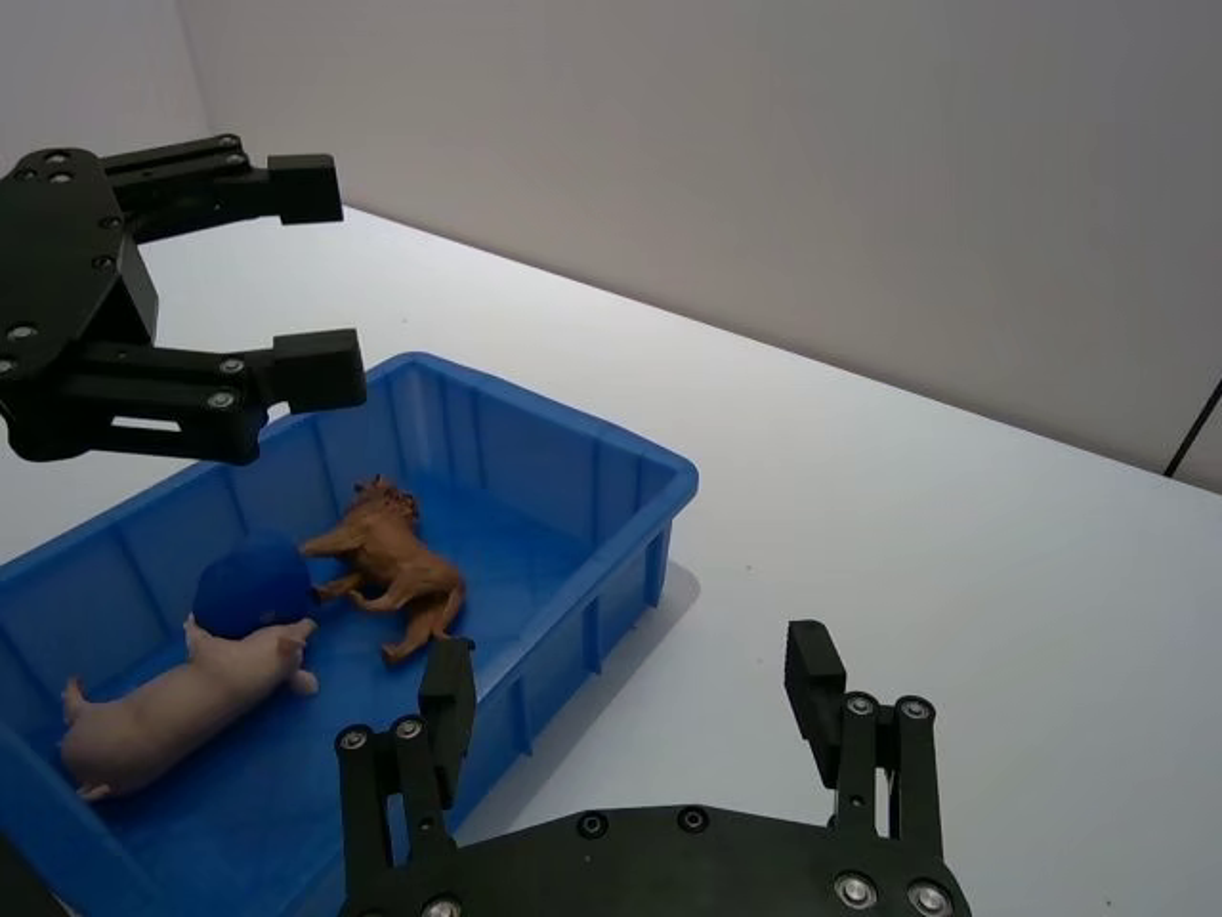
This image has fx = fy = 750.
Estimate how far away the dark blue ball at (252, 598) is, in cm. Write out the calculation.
Physical size ~ 3.6 cm
Opposite edges: (238, 547), (261, 626)
Size in pixels = sqrt((261 - 238)**2 + (626 - 547)**2) = 82 px
Distance = focal length * physical size / size in pixels = 750 * 3.6 / 82 = 32.9 cm
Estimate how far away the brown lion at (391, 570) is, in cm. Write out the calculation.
Physical size ~ 7.0 cm
Opposite edges: (341, 520), (448, 627)
Size in pixels = sqrt((448 - 341)**2 + (627 - 520)**2) = 151 px
Distance = focal length * physical size / size in pixels = 750 * 7.0 / 151 = 34.8 cm
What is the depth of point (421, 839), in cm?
12.3
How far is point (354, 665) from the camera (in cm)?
32.1
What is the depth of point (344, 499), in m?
0.383
